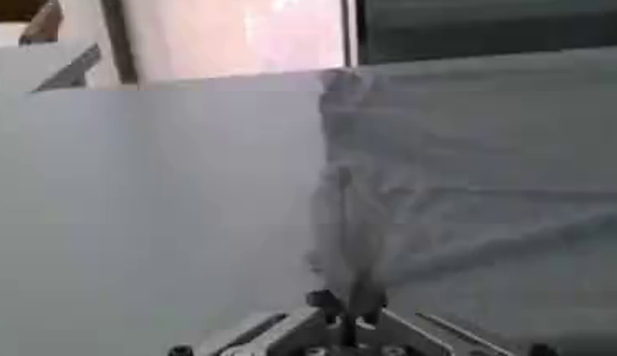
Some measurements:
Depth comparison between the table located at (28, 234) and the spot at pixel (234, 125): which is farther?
the spot at pixel (234, 125)
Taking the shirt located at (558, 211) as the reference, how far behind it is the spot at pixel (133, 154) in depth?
around 107 millimeters
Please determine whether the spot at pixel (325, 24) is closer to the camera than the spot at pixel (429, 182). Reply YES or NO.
NO
